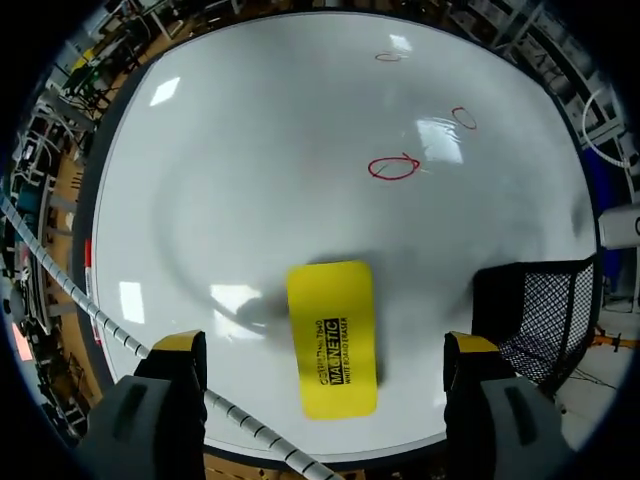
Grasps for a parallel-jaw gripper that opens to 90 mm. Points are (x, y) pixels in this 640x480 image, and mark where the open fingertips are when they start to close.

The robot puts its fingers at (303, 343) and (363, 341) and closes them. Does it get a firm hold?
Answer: No

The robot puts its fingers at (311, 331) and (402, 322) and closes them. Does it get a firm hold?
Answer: No

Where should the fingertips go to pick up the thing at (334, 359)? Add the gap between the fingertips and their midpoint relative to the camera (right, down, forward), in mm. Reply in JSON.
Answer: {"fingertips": [[282, 346], [384, 335]], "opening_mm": 71, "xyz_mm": [6, 67, 132]}

